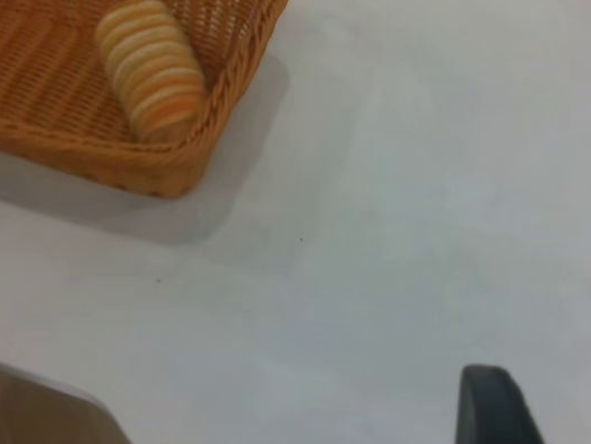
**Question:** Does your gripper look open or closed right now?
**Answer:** It looks open.

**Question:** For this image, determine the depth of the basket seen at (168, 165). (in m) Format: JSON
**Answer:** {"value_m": 0.407}

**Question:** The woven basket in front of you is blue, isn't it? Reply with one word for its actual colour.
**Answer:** Brown

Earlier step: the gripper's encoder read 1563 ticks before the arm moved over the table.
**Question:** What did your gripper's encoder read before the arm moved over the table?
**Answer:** It read 1563 ticks.

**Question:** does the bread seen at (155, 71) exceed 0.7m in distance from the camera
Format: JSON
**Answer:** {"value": false}

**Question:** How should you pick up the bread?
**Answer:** Grip it gently across its narrow sides so that you don't squash it.

